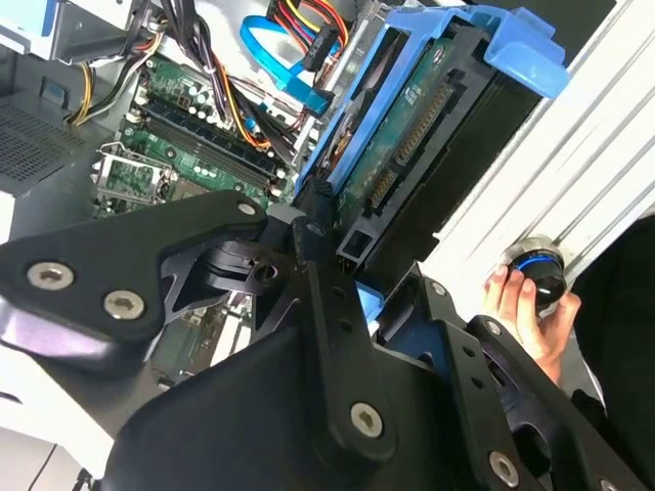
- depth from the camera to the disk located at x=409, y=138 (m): 0.115
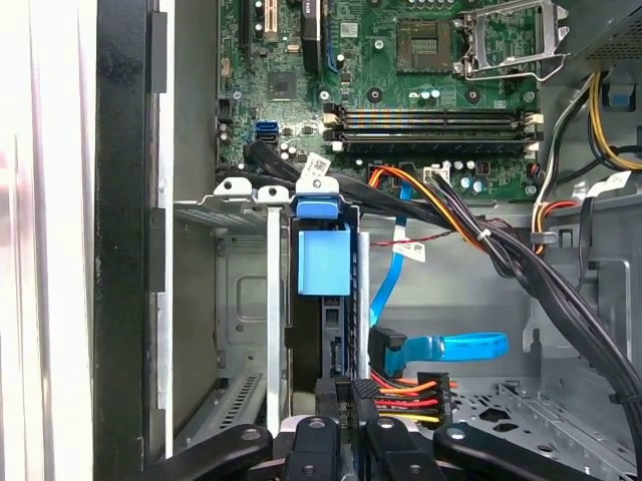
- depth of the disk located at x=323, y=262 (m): 0.161
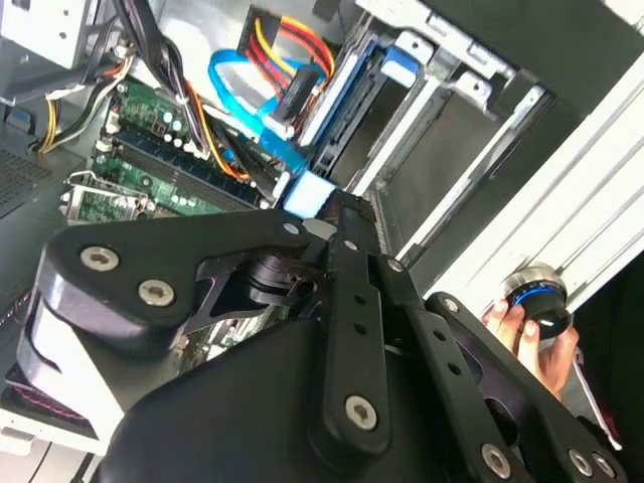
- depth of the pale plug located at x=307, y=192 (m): 0.221
